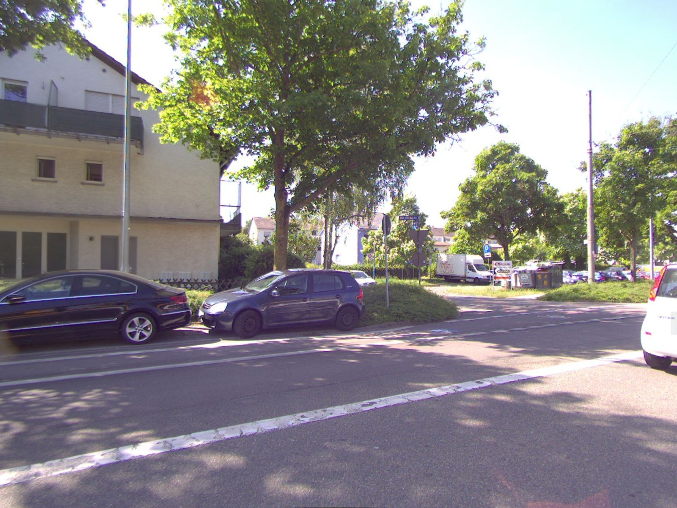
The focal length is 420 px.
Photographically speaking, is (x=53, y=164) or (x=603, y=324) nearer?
(x=603, y=324)

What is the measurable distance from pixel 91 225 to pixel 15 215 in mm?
2484

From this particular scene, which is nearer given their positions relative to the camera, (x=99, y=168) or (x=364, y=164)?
(x=364, y=164)

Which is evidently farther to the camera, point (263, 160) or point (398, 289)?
point (398, 289)

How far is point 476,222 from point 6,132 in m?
24.5

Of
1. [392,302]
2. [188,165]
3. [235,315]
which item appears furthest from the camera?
[188,165]

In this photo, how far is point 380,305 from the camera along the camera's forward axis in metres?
12.2

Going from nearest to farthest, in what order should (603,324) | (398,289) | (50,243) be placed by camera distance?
(603,324) → (398,289) → (50,243)

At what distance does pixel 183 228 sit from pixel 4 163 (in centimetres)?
664

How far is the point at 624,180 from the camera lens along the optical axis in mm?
22972

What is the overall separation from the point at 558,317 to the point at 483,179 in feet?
52.3

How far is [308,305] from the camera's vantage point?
32.8 ft

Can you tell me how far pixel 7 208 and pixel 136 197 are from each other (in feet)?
14.1

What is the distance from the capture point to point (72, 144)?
644 inches

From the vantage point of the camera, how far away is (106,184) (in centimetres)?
1679

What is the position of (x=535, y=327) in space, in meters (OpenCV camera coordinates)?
(4.68, 1.68, 9.88)

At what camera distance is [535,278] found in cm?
3154

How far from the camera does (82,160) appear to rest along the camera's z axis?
16722 mm

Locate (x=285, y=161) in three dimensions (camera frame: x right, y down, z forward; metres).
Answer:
(-1.69, -2.81, 13.24)

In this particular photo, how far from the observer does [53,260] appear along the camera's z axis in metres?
16.1

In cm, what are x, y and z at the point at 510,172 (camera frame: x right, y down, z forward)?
(1077, -488, 2618)

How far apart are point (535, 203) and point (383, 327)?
916 inches

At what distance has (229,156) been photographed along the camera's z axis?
1282 centimetres
